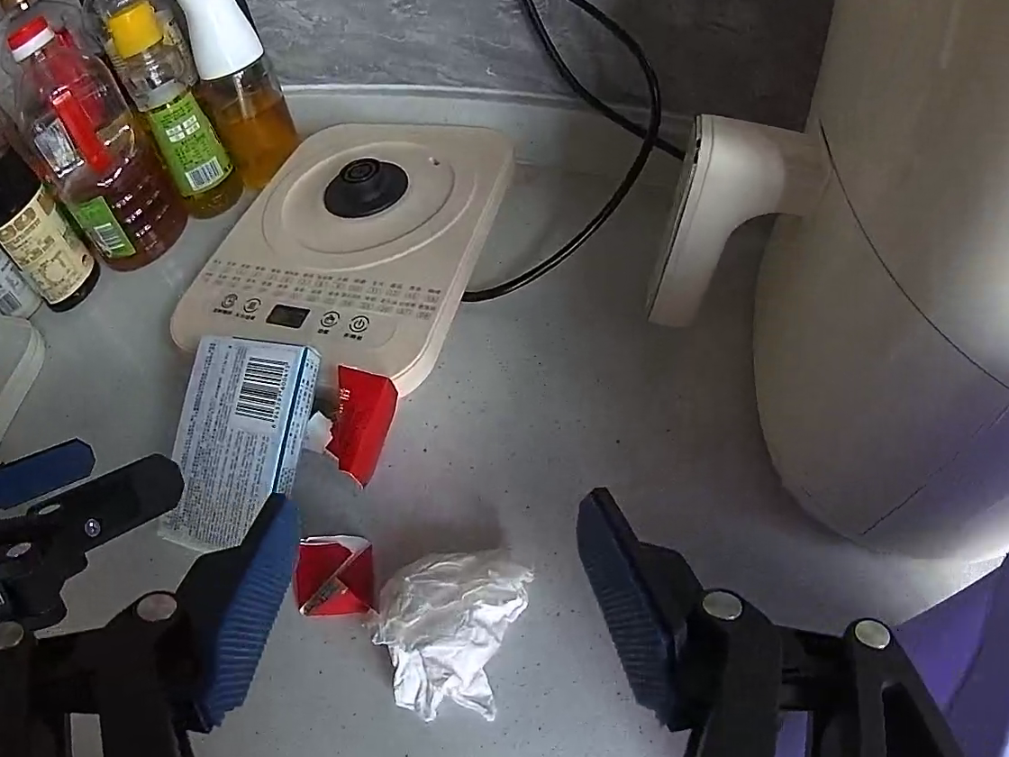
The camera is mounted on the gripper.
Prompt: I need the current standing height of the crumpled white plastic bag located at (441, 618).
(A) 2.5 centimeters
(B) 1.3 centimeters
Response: (A)

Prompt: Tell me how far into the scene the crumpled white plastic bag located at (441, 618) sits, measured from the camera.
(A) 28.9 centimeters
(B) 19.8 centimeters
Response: (B)

